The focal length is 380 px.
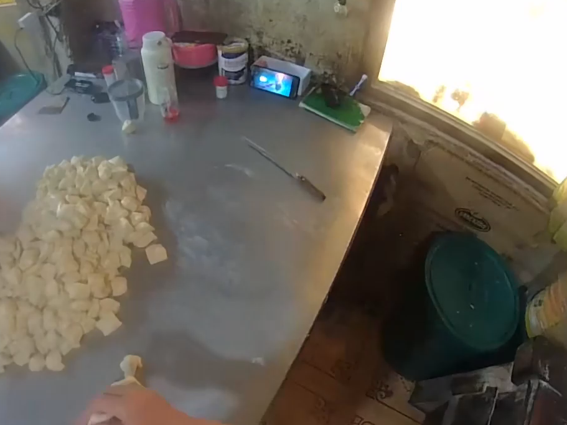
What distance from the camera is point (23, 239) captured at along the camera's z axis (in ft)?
2.208

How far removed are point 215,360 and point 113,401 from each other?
0.972 feet

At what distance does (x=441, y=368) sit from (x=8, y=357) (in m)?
1.464

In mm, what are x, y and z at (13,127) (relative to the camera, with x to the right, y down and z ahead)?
(-866, -329, 1027)

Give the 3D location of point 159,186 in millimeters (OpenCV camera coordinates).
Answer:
(-310, -69, 936)

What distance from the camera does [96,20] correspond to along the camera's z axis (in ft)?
4.098

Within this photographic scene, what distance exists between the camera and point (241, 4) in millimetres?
1161

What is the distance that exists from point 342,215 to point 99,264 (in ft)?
1.919

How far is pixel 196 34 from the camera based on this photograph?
1.183 metres

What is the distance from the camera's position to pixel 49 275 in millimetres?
648

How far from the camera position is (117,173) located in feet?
2.813

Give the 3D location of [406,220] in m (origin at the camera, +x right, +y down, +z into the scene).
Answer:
(0.459, 0.016, 1.372)

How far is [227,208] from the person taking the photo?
0.910 m

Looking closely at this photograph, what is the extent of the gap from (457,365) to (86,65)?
6.047 feet

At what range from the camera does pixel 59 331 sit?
2.047 ft

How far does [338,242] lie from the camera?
2.978 ft

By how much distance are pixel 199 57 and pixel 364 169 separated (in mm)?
632
